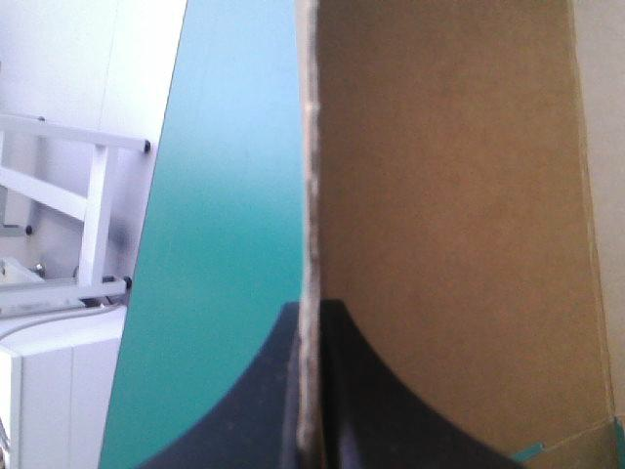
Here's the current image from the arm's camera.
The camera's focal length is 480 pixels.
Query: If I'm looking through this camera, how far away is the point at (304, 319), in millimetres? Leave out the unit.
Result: 104
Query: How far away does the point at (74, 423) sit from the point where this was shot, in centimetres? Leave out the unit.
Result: 129.4
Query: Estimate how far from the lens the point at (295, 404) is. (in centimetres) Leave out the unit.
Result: 7.5
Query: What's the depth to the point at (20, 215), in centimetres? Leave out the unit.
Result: 200.9
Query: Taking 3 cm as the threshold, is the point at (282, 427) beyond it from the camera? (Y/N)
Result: Y
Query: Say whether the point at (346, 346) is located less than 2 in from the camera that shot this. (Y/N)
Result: N
